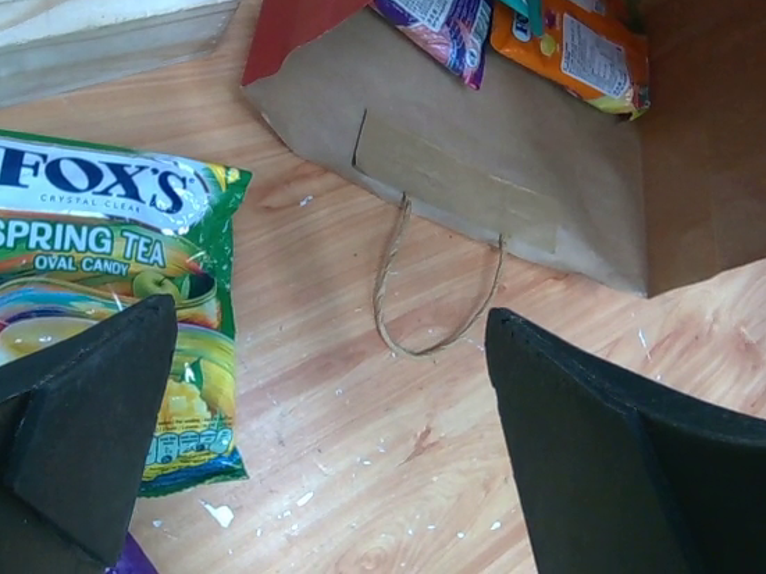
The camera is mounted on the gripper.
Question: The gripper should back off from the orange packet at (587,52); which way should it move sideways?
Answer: left

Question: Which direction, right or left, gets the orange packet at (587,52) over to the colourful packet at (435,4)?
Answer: left

